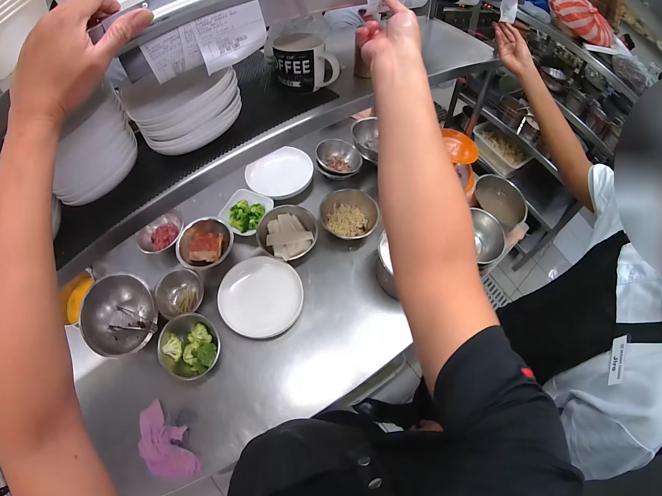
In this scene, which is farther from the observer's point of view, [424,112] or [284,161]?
[284,161]

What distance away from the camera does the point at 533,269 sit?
1937mm

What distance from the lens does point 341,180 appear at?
1.03 m

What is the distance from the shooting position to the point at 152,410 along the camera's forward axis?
2.069 feet

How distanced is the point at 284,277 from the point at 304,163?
42.1 centimetres

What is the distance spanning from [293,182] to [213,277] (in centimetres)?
40.0

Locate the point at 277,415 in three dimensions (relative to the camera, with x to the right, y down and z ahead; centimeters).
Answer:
(-12.5, 41.4, 67.3)

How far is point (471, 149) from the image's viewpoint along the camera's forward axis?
0.93m

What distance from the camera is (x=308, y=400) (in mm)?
694

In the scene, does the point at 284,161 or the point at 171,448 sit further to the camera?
the point at 284,161

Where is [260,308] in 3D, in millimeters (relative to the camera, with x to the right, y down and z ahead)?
(-173, 151, 744)

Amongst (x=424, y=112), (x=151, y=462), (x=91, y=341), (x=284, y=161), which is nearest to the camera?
(x=424, y=112)

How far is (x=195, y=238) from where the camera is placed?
0.86 metres

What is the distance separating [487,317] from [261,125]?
15.62 inches

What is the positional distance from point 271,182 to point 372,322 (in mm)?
550

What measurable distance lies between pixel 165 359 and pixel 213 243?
0.36 metres

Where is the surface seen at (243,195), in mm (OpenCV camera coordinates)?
(-277, -171, 955)

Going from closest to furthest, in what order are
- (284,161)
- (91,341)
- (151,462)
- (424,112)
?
(424,112) → (151,462) → (91,341) → (284,161)

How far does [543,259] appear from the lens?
2.01m

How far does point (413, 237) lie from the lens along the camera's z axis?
315 mm

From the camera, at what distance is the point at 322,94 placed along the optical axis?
1.583ft

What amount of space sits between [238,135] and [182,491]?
2.750 feet
